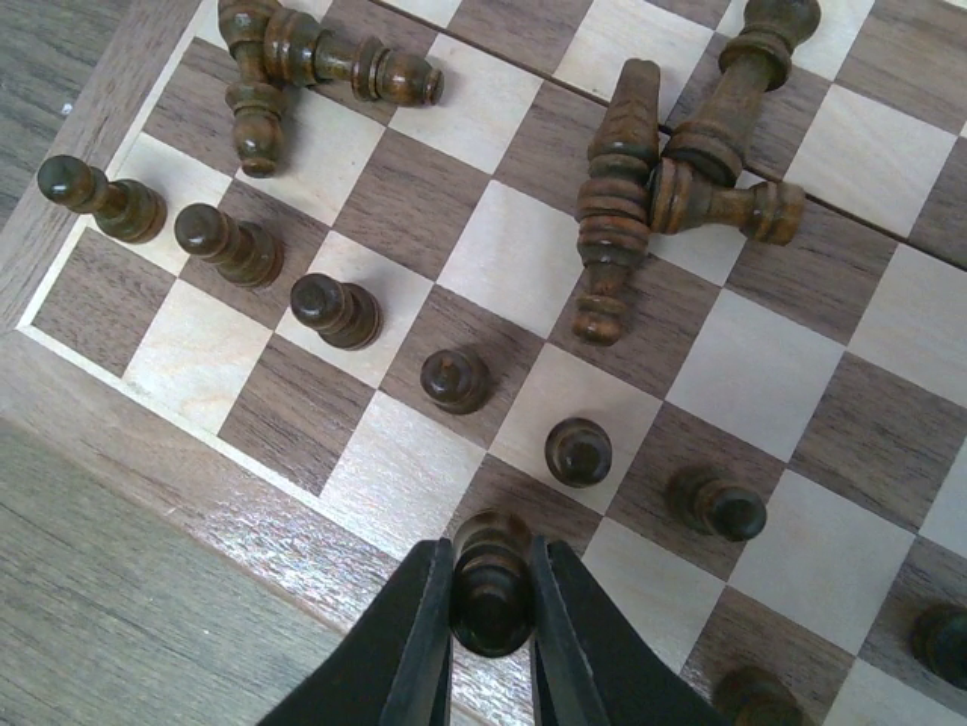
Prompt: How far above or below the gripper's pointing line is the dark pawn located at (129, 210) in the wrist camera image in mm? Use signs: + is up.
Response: 44

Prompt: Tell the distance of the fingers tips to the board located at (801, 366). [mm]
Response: 88

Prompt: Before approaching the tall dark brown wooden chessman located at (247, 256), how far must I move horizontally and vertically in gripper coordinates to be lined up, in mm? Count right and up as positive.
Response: (-57, 36)

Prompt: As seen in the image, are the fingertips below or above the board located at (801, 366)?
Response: below

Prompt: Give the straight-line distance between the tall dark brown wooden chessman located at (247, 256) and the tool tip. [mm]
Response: 93

